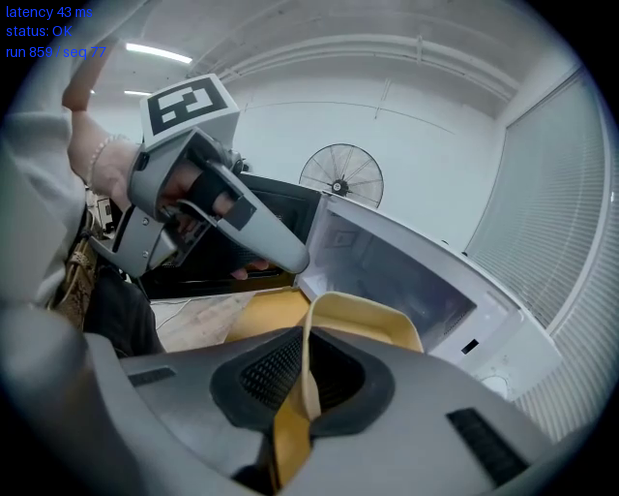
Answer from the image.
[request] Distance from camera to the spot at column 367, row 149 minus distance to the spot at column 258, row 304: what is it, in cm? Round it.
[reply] 110
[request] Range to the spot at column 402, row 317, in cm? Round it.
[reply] 15
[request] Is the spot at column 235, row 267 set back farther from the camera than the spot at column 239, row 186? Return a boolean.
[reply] true
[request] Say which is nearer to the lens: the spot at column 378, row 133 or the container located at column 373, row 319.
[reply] container located at column 373, row 319
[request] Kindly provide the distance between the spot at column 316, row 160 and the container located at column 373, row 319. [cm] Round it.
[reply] 199
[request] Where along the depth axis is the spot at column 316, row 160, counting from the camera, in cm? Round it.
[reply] 170
